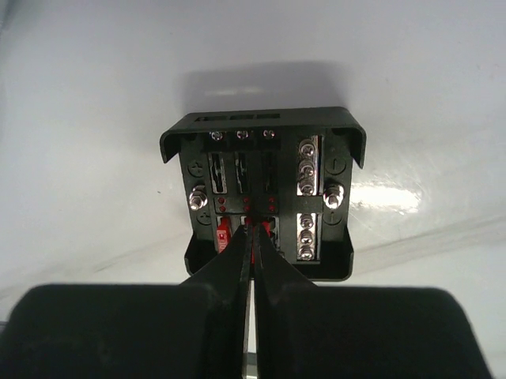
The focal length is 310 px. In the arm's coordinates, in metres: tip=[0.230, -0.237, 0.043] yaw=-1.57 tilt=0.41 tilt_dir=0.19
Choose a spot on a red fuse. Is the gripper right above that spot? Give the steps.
Red fuse: pixel (224, 229)
Spot straight below the gripper: (242, 215)
Gap right in the picture ≈ -0.009 m
Gap up in the picture ≈ -0.007 m
Picture right, in the arm's axes = (cos(yaw), sin(yaw)) = (cos(-1.57), sin(-1.57)) = (0.001, -1.000)
Picture up, in the arm's axes = (-sin(yaw), cos(yaw)) = (1.000, 0.001)
Move = gap right × picture right + gap up × picture up = -0.009 × (0.001, -1.000) + (-0.007) × (1.000, 0.001) = (-0.007, 0.009) m
Goal = tip + move = (0.230, -0.237) + (-0.007, 0.009) = (0.223, -0.228) m
Length of the move = √((-0.007)² + 0.009²) = 0.011 m
Lined up (within 0.02 m)? 0.011 < 0.02, so yes
